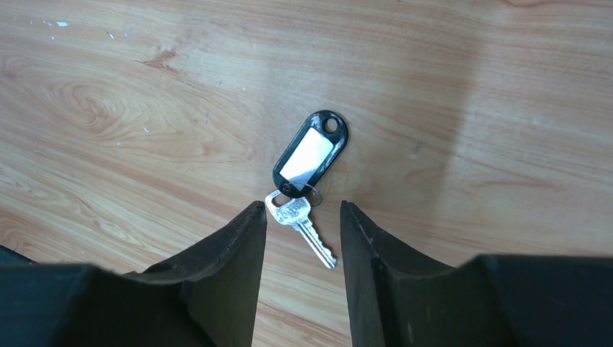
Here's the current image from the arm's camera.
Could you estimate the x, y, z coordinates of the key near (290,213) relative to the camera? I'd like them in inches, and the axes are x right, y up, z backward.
(-0.3, -0.9, -6.4)
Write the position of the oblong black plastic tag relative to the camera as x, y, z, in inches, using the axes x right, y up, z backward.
(0.2, 0.4, -5.8)
